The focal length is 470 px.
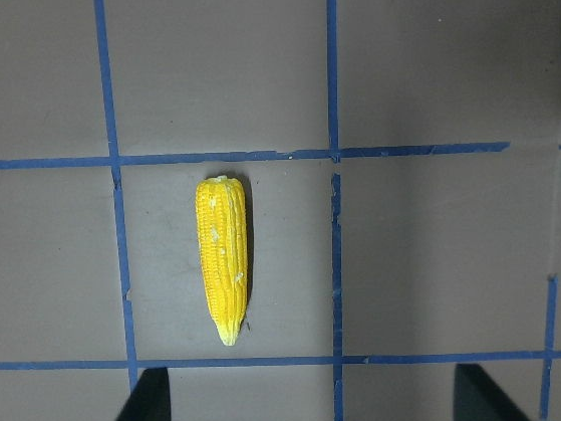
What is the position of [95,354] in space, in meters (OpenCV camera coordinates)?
(-0.216, 0.168, 0.541)

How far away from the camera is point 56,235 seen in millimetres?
517

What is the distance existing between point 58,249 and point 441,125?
441 mm

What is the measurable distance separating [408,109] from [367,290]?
0.667 ft

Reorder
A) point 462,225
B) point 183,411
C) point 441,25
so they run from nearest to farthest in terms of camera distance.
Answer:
point 441,25
point 462,225
point 183,411

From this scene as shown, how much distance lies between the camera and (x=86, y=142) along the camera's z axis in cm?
49.9

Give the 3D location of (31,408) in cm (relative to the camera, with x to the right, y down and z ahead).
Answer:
(-30.0, 23.8, 55.3)

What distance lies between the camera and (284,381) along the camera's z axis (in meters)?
0.545

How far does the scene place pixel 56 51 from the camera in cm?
48.3

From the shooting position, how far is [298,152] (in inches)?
19.68

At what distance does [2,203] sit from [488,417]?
0.535 meters

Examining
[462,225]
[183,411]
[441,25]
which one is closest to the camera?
[441,25]

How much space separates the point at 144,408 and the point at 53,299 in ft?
1.545

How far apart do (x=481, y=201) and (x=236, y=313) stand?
0.952 feet

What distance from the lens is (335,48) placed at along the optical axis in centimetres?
48.1

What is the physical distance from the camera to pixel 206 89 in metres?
0.489

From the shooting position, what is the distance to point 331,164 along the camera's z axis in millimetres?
502

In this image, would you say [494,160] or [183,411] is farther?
[183,411]

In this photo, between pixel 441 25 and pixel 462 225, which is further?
pixel 462 225

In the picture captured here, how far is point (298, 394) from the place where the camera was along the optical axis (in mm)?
548

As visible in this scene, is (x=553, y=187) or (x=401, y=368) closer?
(x=553, y=187)

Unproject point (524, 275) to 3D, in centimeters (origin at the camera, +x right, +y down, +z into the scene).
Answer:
(27.1, 7.2, 52.2)

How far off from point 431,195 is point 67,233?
0.403 metres
